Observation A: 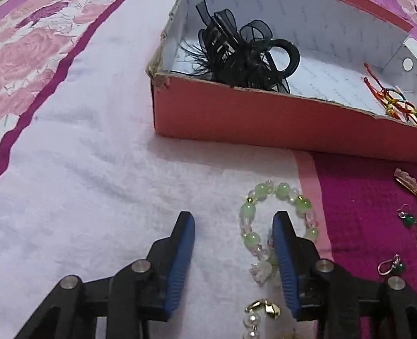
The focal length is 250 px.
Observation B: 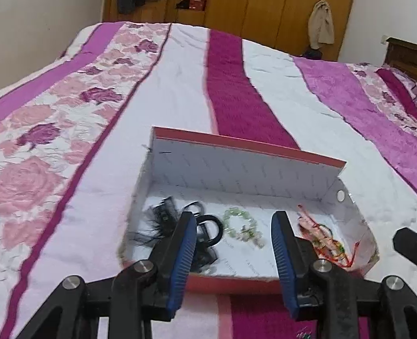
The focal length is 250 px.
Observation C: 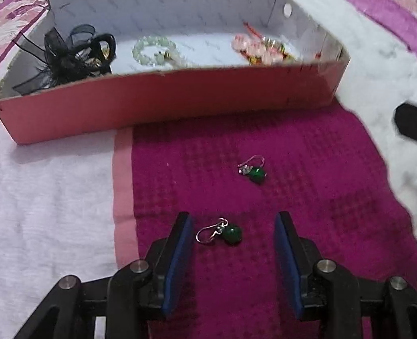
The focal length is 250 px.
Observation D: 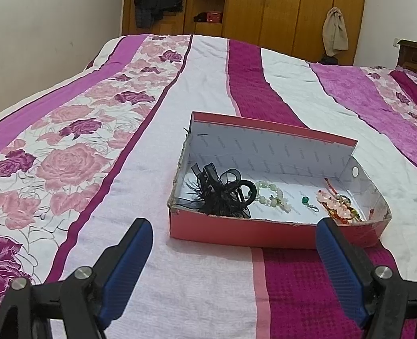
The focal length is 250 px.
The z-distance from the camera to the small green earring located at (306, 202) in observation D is 32.8 centimetres.
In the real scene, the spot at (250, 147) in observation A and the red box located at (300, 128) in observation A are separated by 3.2 centimetres, point to point.
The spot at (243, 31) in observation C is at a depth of 25.3 centimetres.
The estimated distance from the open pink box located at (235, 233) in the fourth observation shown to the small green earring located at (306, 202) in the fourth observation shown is 14.1 centimetres.
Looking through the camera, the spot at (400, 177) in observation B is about 45.3 centimetres away.
